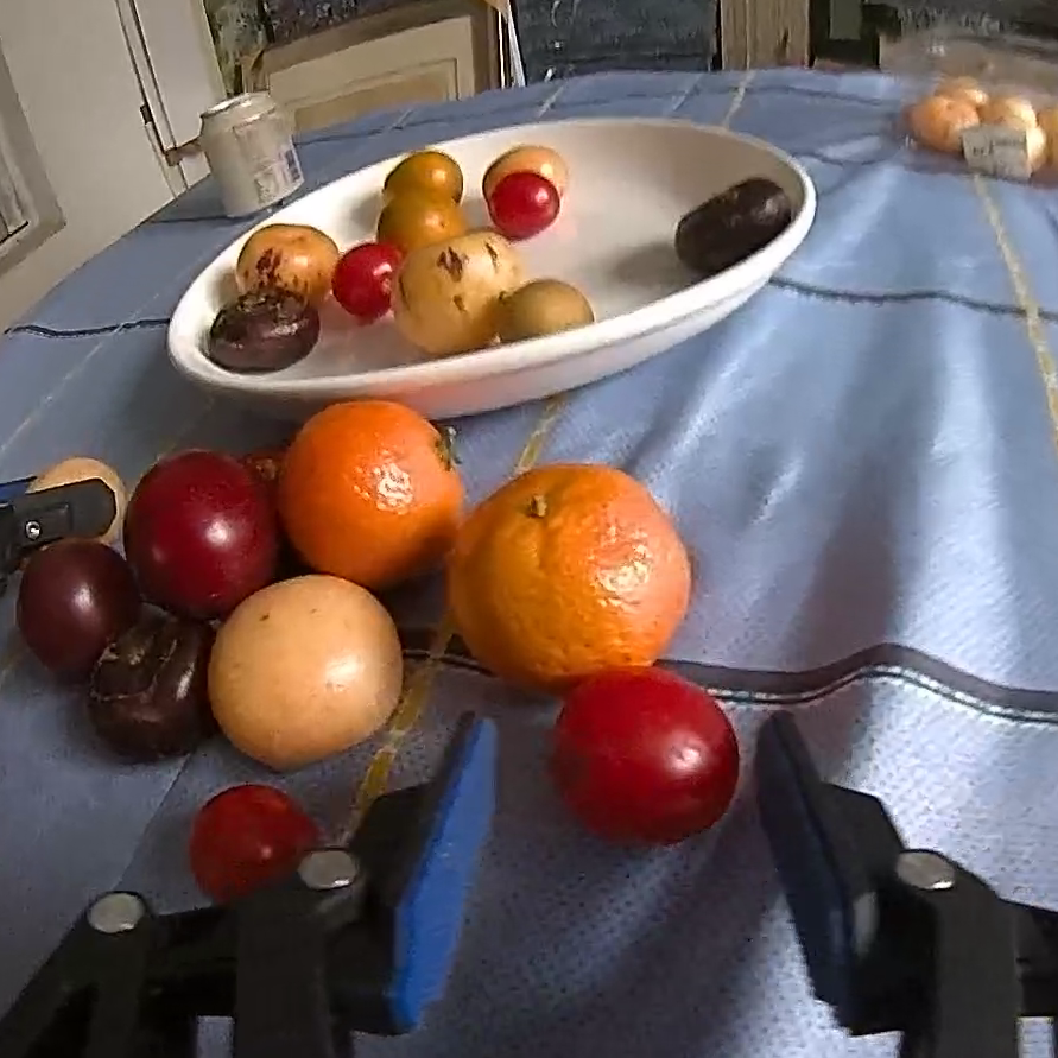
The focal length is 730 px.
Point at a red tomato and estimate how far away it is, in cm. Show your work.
Pixel: (644, 747)
Edge pixels: (552, 756), (739, 756)
Span in pixels = 739 − 552 = 187 px
Real span ≈ 3.1 cm
Distance = focal length × real span ÷ span in pixels = 730 × 3.1 ÷ 187 = 12.1 cm
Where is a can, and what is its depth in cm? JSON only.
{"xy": [248, 131], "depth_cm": 39.5}
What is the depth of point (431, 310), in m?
0.202
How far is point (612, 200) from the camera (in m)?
0.316
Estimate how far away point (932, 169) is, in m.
0.334
